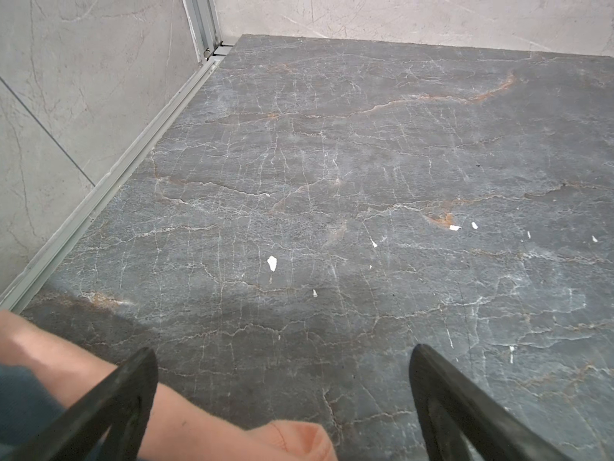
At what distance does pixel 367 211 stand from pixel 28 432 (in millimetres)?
202

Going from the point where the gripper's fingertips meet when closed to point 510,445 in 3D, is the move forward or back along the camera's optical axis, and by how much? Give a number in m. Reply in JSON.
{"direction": "back", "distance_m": 0.041}

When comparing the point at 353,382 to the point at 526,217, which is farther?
the point at 526,217

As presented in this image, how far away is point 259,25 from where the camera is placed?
381mm

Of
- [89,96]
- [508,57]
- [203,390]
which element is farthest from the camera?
[508,57]

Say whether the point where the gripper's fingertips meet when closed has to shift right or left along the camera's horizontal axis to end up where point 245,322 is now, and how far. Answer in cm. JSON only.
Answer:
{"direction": "left", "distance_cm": 2.8}

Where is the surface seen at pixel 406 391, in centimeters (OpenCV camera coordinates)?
(4.9, 7.6, 13.9)

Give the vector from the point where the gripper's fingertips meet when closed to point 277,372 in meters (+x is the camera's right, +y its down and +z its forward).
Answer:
(-0.007, 0.024, 0.045)

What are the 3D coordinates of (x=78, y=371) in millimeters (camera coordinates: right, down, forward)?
(-94, 54, 99)

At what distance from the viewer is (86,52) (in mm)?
229

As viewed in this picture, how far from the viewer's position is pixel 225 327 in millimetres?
152

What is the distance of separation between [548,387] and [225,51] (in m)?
0.48

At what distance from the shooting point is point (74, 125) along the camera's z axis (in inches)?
9.13

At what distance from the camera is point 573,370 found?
0.486 feet

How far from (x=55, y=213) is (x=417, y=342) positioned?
1.077 ft

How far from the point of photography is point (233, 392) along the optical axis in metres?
0.14

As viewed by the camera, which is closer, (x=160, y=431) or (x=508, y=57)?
(x=160, y=431)

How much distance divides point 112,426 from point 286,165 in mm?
188

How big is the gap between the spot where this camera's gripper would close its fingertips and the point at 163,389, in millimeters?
53

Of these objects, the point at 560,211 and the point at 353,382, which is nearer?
the point at 353,382

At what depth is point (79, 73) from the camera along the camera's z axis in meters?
0.23

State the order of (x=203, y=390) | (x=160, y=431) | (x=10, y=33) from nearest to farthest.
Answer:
(x=160, y=431) → (x=203, y=390) → (x=10, y=33)

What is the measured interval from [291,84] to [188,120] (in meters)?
0.12

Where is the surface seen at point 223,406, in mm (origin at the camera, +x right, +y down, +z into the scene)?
(-43, 84, 131)

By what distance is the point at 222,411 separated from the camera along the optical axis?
0.429 feet

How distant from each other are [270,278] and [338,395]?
71 mm

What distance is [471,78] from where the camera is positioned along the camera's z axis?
0.30 meters
